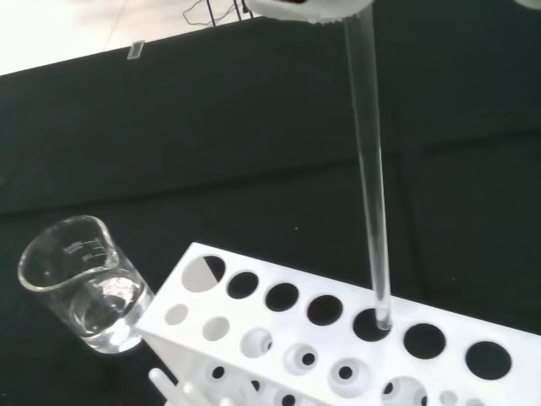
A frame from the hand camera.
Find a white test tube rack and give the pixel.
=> (287, 334)
